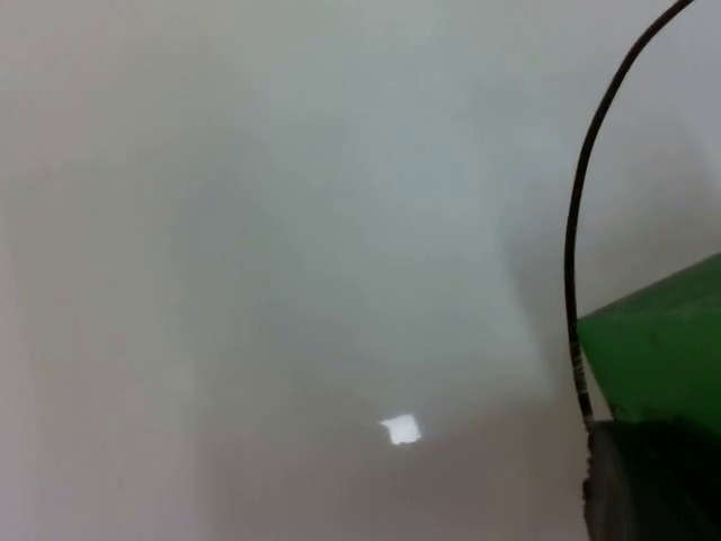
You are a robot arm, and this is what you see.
| depth to the spot at (537,293) | 15 centimeters |
| est. distance the spot at (700,177) to the spot at (376,247) | 8 centimeters |
| depth reading for the spot at (700,177) | 16 centimeters |
| range the spot at (171,281) to the spot at (166,78) | 4 centimeters |
| the spot at (171,281) distance from lens | 13 centimeters |
| depth of the spot at (516,35) | 15 centimeters |
